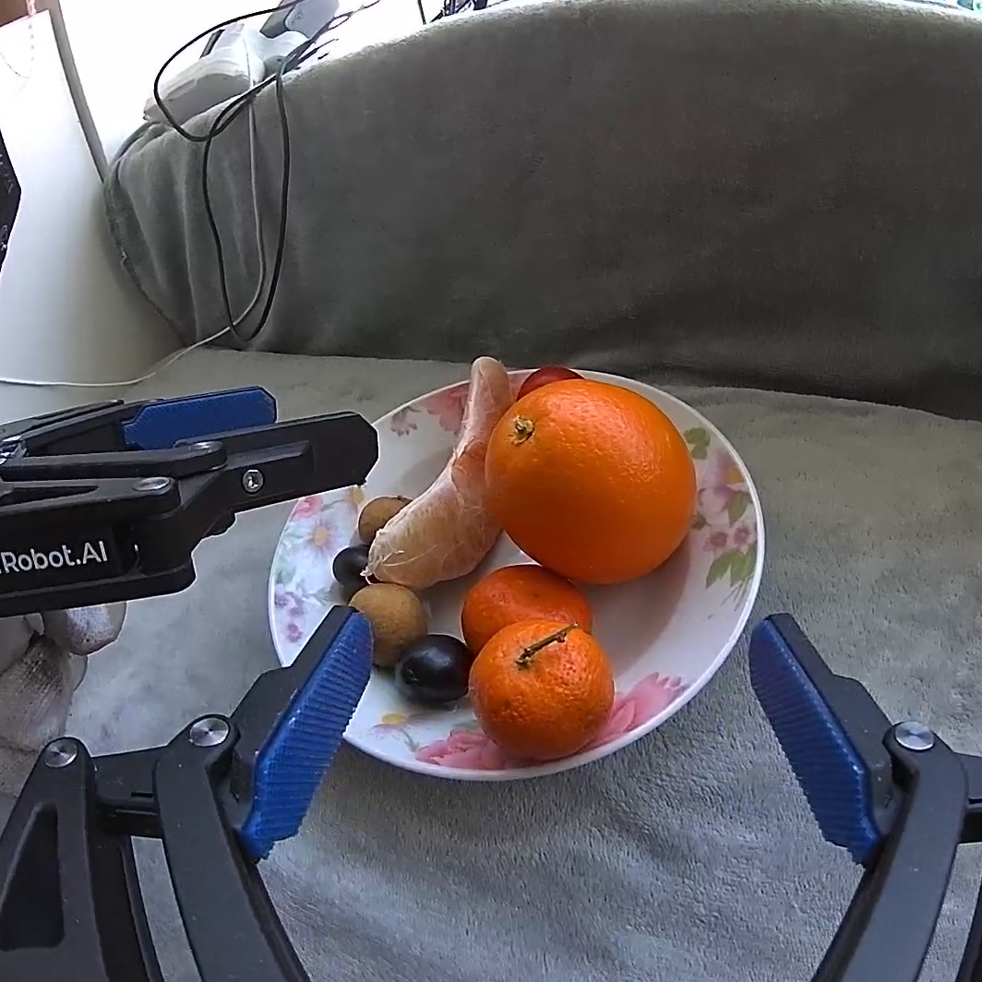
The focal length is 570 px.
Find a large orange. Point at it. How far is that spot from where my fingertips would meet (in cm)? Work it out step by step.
Where the fingertips would meet: pixel (561, 623), depth ≈ 12.9 cm
Large orange: pixel (591, 477), depth ≈ 15.6 cm
Ahead = object depth - fingertip depth = 15.6 - 12.9 = 2.7 cm
Right of the fingertips ≈ 0.8 cm
Down from the fingertips ≈ -3.3 cm
Total distance = √(ahead² + right² + down²) = √(2.7² + 0.8² + (-3.3)²) = 4.3 cm
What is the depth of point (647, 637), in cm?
17.3
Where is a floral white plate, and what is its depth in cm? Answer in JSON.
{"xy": [668, 627], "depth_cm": 17.1}
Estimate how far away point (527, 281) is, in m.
0.302
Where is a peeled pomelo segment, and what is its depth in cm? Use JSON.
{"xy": [437, 539], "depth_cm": 19.6}
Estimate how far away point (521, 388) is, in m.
0.229
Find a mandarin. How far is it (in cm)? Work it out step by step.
Pixel: (514, 593)
Edges: (461, 615), (580, 593)
Apparent size = √((580 - 461)² + (615 - 593)²) = 121 px
Actual size ≈ 3.8 cm
Distance from the camera = focal length × actual size / apparent size = 570 × 3.8 / 121 = 17.9 cm
